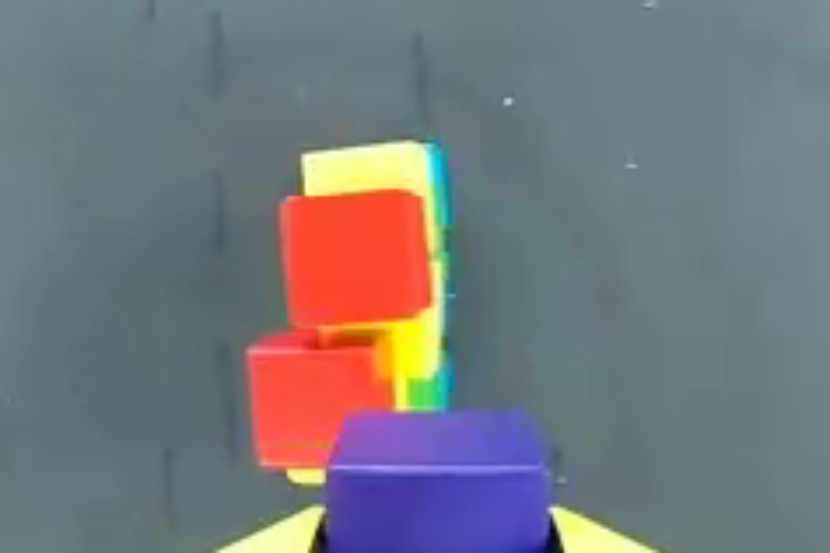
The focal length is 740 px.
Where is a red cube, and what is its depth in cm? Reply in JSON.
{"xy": [355, 250], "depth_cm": 16.6}
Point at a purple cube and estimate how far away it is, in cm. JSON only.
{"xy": [443, 495], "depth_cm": 9.7}
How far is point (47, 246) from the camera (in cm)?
29.9
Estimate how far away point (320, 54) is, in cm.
28.6
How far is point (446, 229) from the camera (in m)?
0.281
